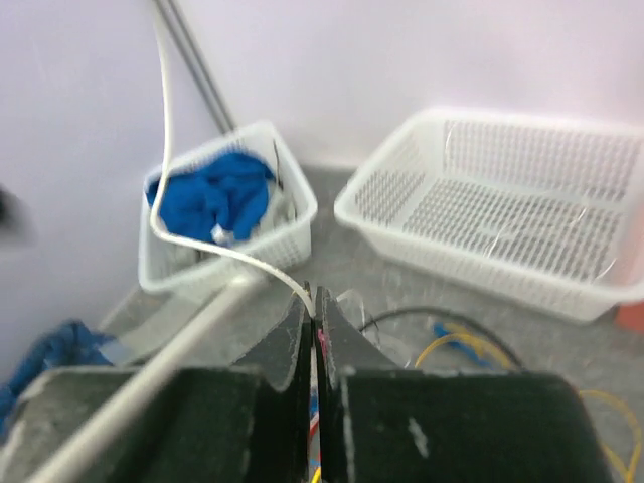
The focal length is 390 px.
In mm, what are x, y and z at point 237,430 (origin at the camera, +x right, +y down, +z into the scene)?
(-7, 15, 31)

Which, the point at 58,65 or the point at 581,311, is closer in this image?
the point at 581,311

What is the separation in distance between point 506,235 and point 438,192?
0.14 m

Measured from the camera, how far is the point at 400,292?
52.1 centimetres

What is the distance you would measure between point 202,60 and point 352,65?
0.33m

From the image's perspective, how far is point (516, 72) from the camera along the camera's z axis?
51.7cm

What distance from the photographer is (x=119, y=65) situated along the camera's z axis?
667 millimetres

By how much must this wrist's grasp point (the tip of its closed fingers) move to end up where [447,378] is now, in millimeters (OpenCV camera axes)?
(13, -9, -115)

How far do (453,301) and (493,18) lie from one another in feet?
1.17

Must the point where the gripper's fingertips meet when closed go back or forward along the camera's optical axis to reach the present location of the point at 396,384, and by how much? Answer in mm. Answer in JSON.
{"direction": "back", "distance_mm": 116}

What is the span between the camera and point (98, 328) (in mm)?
650

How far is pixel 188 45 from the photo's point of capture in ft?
2.44

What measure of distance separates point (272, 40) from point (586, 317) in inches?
24.12

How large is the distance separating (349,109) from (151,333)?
0.49 m

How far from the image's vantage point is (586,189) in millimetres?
522

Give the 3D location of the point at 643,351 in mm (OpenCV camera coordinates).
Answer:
(322, 109, 387)

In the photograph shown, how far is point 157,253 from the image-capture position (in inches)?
23.15

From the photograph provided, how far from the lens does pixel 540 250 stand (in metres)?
0.49

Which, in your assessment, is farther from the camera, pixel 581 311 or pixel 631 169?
pixel 631 169

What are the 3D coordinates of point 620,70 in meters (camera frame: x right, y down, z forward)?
(0.355, -0.203, 0.460)

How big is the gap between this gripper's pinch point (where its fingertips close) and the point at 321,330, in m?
0.05

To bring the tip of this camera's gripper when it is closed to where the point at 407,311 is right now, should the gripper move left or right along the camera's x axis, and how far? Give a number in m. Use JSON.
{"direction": "right", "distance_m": 0.112}

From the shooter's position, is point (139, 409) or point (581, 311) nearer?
point (139, 409)

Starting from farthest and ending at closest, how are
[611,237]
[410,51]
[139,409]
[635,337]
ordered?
1. [410,51]
2. [611,237]
3. [635,337]
4. [139,409]

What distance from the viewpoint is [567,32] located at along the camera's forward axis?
0.46 m

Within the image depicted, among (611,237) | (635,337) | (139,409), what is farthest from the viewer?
(611,237)

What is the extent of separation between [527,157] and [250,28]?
49.6 cm
